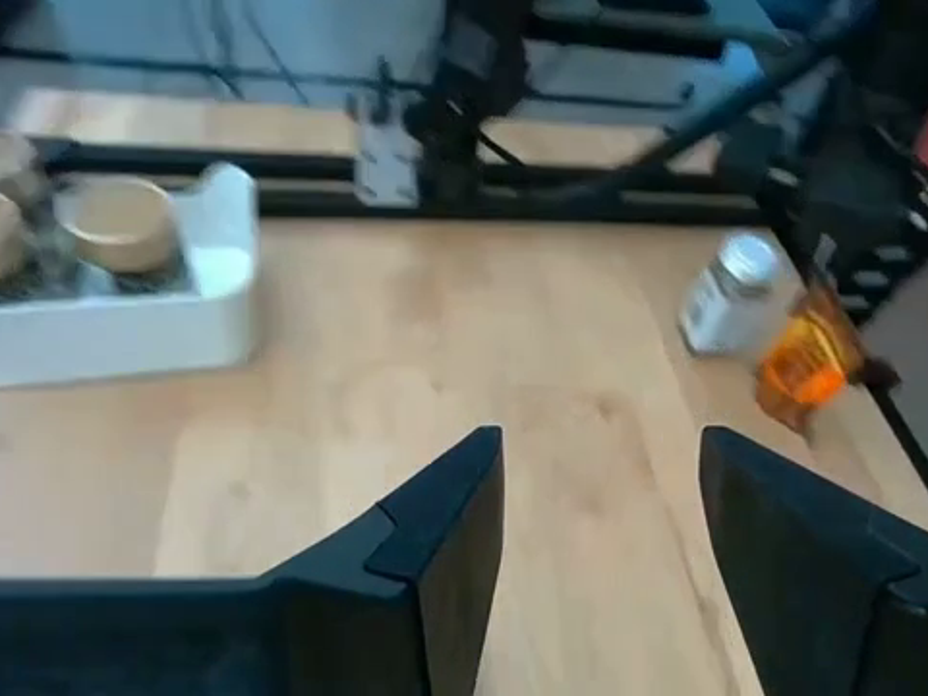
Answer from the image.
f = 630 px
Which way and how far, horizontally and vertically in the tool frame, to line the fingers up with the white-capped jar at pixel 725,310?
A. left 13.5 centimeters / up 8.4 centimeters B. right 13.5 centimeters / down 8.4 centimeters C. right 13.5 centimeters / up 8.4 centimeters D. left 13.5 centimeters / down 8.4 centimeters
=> B.
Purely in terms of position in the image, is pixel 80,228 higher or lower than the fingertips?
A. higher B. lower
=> A.
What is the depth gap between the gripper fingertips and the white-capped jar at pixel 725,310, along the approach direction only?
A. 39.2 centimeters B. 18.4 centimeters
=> A.
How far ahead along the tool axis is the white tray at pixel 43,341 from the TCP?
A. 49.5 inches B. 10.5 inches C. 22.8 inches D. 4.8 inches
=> B.
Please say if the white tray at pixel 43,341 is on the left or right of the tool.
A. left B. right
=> A.
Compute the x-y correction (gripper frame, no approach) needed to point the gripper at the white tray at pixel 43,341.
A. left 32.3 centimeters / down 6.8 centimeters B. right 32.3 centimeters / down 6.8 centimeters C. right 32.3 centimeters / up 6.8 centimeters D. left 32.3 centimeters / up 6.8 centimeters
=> A.
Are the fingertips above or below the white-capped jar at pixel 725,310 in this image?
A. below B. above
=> A.
